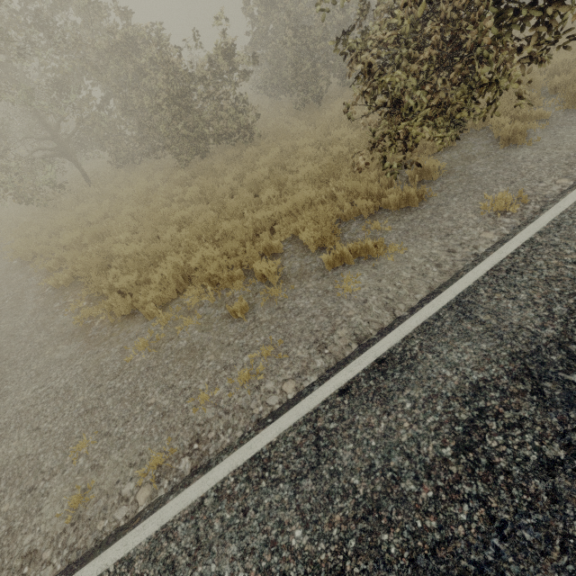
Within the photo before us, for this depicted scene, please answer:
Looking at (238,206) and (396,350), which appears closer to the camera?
(396,350)

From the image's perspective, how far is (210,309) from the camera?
17.5 feet

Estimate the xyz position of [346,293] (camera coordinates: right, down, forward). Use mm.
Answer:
(932, 94, 4625)

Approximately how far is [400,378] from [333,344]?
1036 millimetres

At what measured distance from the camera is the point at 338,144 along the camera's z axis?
8.62 meters

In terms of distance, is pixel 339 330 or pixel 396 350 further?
pixel 339 330

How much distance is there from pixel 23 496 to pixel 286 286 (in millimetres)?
4516

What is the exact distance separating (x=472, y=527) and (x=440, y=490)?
28 centimetres

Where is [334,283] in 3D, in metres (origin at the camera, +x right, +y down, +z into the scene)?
(0.78, -0.07, 4.87)

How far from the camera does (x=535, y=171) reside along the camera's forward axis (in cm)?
558

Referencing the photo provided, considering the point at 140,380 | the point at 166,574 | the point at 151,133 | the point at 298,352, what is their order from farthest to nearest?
the point at 151,133 > the point at 140,380 > the point at 298,352 > the point at 166,574

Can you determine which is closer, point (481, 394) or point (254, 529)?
point (254, 529)

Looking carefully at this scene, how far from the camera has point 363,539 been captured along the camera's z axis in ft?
7.49

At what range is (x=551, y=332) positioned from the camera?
3047 millimetres

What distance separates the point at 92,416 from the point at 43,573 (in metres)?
1.73

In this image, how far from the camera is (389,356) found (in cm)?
343

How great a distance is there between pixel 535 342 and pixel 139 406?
4999 millimetres

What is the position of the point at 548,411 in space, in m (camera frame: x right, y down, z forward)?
(2.30, 1.09, 2.54)

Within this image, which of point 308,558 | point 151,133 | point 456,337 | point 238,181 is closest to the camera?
point 308,558

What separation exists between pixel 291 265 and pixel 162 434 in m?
3.42

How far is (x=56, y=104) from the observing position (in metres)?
11.9

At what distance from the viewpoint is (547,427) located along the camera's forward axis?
2.46 meters

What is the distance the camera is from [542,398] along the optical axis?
2.63 meters
